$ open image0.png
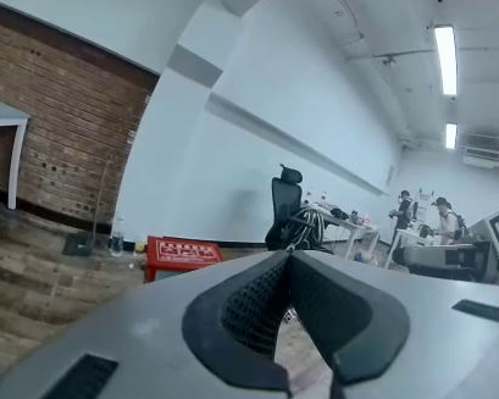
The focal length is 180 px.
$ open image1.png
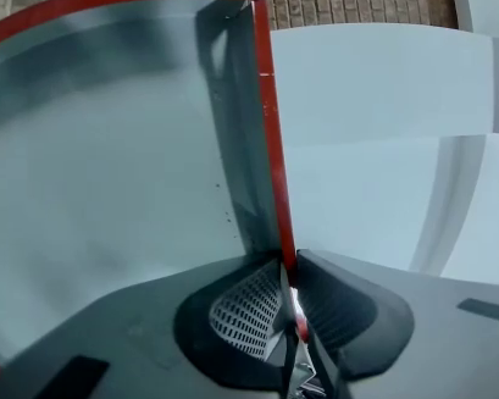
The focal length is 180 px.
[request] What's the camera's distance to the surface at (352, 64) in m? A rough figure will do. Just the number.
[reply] 0.4
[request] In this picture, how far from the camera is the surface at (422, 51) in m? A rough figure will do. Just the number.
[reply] 0.3
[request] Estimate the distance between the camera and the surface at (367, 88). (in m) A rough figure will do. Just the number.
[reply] 0.4
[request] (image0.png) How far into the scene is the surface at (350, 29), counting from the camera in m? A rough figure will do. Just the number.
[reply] 1.5
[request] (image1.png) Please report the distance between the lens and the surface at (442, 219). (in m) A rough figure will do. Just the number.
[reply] 0.7
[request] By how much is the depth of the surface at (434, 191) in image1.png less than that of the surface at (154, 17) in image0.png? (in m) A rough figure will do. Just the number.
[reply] 0.3
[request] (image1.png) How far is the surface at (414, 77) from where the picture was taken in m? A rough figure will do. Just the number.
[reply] 0.4
